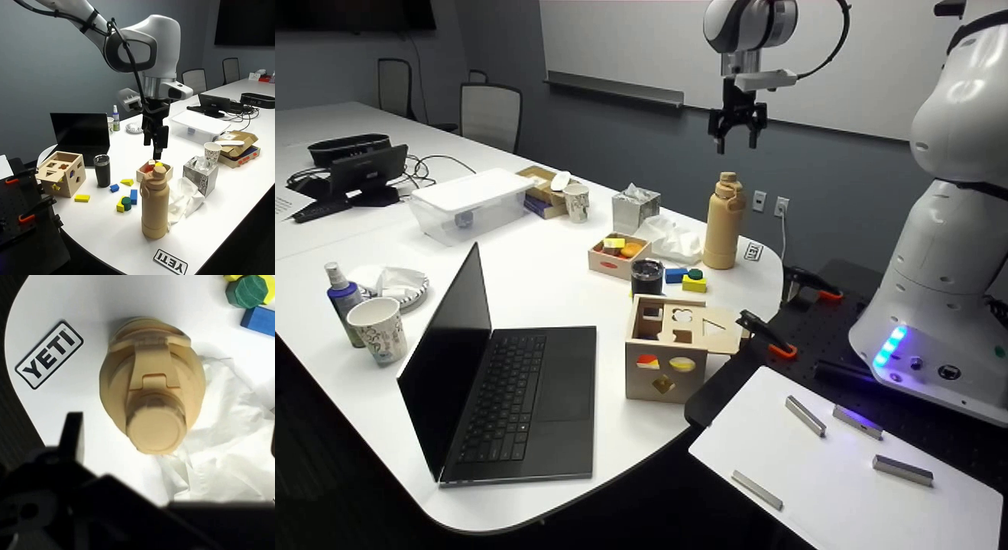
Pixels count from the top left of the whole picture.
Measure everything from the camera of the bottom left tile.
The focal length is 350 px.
Is the YETI label seen at column 49, row 354's width under 0.9 in? (yes/no) Answer: No
I need the length of the YETI label seen at column 49, row 354. A rough figure will do. Answer: 4 in
Which lies at the greater depth: the YETI label seen at column 49, row 354 or the lid seen at column 157, row 429? Answer: The YETI label
Estimate depth: the green block seen at column 247, row 291. A rough figure will do. Answer: 16 in
